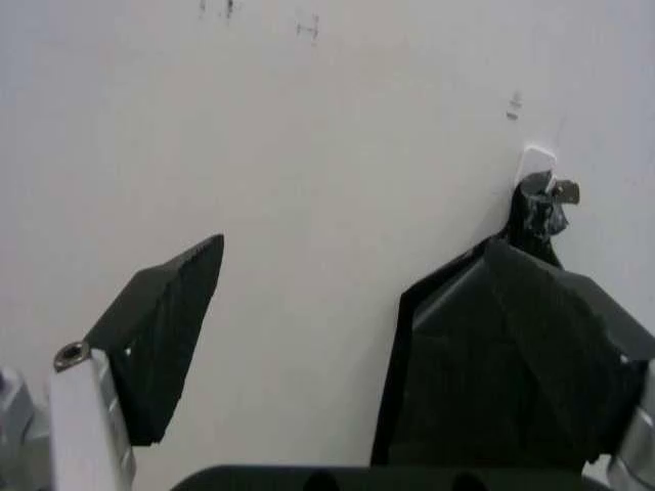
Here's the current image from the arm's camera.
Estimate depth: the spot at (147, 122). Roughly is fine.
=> ~40 cm.
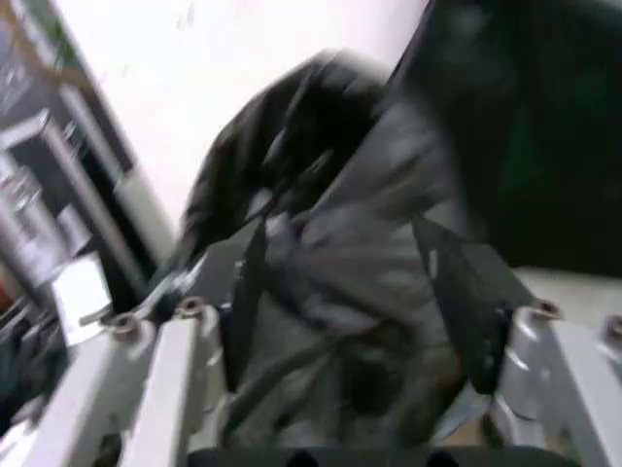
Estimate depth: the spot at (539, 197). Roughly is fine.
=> ~42 cm.
